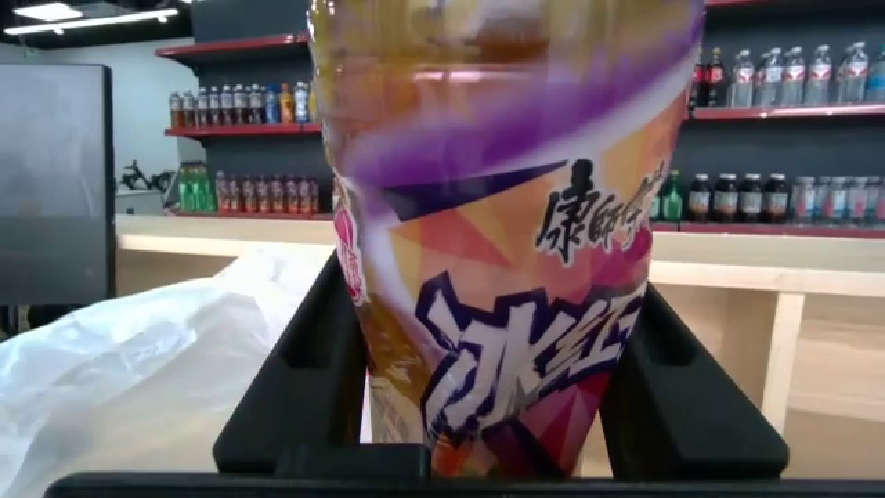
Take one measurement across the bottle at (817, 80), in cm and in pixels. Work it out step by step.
True span ≈ 20.3 cm
Edges: (815, 106), (822, 44)
Apparent span = √((822 - 815)² + (106 - 44)²) = 62 px
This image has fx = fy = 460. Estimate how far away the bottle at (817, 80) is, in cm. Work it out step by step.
Depth = focal length × true span / apparent span = 460 × 20.3 / 62 = 150.6 cm
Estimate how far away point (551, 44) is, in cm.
5.5
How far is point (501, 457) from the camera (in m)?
0.087
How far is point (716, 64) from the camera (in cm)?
163.5
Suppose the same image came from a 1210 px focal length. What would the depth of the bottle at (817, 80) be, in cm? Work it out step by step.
Depth = focal length × true span / apparent span = 1210 × 20.3 / 62 = 396.2 cm
